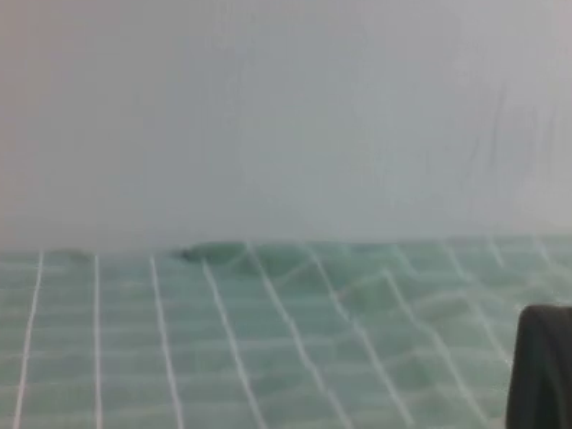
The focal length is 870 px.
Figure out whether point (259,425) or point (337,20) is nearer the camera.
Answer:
Point (259,425)
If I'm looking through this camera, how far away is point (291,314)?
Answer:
68.4 centimetres
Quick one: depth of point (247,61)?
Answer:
75.0 centimetres
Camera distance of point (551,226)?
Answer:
87.7 centimetres
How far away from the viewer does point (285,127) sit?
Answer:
78.1 centimetres
